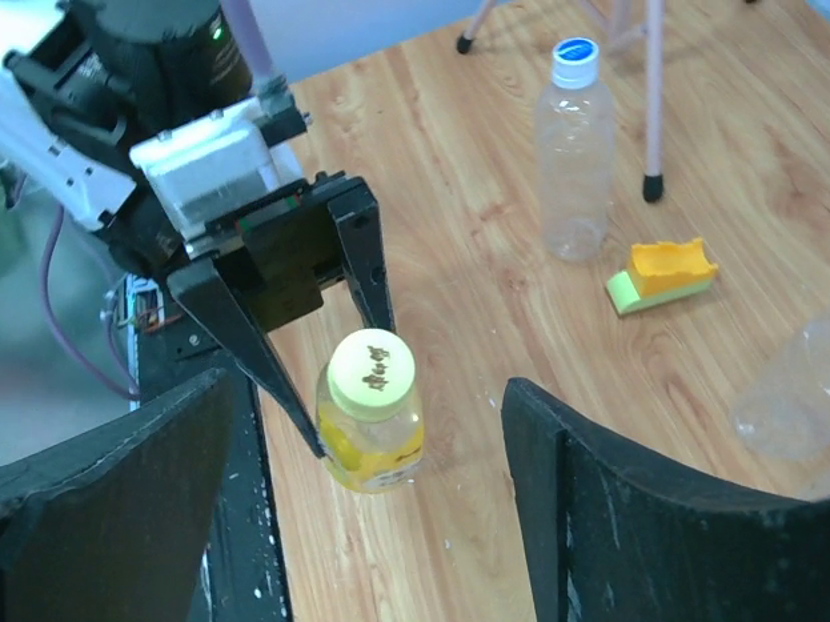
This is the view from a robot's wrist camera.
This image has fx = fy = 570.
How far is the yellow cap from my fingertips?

48mm.

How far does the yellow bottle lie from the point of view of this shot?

195mm.

